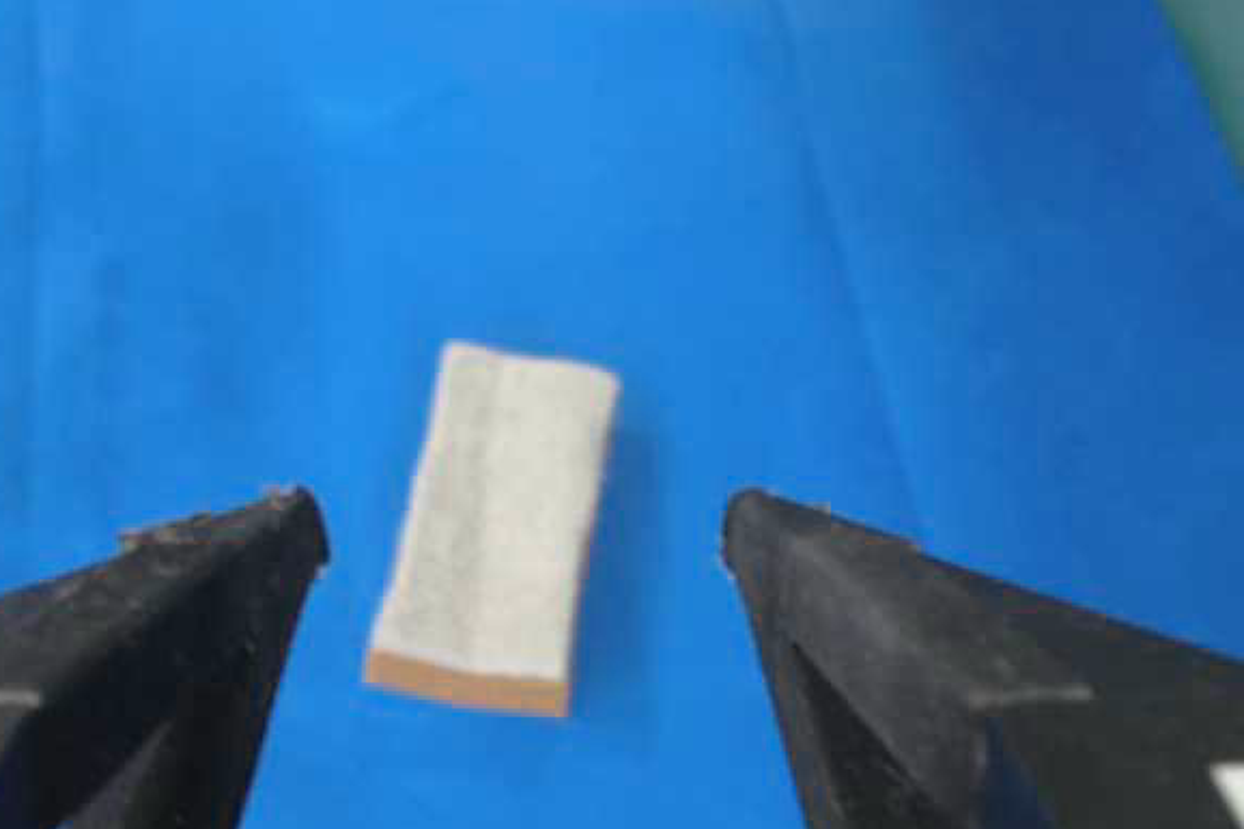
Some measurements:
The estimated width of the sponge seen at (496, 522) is 54mm.
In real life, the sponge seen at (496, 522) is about 112mm long.
